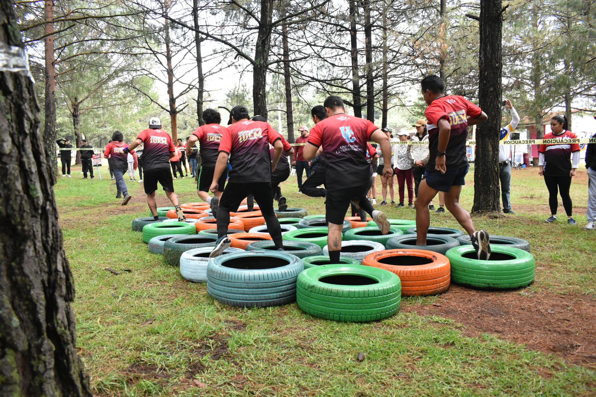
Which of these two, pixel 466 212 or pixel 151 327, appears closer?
pixel 151 327

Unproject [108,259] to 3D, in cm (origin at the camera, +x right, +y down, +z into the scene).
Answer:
(-255, 82, 534)

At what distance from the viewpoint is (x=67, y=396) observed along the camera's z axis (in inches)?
60.4

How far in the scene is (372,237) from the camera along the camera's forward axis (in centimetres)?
521

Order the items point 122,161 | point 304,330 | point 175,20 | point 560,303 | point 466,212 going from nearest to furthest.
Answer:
point 304,330 < point 560,303 < point 466,212 < point 175,20 < point 122,161

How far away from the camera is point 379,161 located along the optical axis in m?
10.2

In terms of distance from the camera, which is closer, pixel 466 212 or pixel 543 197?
pixel 466 212

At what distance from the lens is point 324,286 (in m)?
3.21

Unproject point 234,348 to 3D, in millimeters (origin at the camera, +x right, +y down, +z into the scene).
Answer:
(-438, 1026, 2717)

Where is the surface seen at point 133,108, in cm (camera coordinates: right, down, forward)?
(-1377, -758, 3322)

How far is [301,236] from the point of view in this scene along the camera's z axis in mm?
5805

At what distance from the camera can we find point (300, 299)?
3.38 meters

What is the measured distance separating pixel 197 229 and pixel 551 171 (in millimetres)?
6379

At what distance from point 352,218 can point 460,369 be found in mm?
4400

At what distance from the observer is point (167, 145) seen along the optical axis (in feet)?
23.5

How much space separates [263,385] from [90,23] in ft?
36.7

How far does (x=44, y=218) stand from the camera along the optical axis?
1.48 metres

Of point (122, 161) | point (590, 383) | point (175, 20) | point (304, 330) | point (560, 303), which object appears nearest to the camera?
point (590, 383)

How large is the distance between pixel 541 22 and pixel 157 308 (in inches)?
721

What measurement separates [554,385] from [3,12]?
3.11 metres

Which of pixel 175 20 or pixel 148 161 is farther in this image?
pixel 175 20

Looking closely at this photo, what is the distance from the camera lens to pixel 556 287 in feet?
12.9

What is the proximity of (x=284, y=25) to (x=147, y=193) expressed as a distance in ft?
17.6
